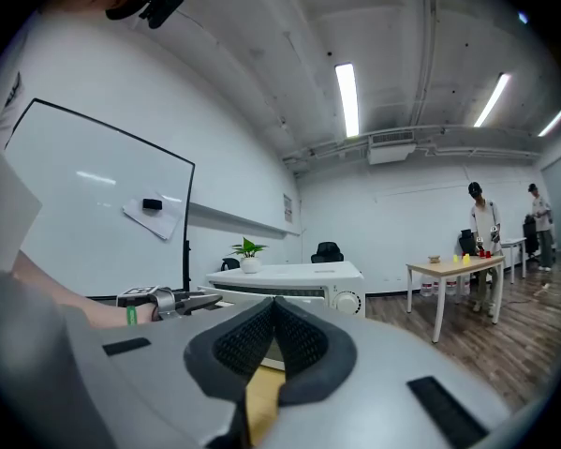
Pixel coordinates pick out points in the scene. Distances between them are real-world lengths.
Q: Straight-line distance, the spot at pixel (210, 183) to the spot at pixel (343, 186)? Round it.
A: roughly 2.8 metres
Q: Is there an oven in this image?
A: yep
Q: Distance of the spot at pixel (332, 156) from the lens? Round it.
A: roughly 3.2 metres
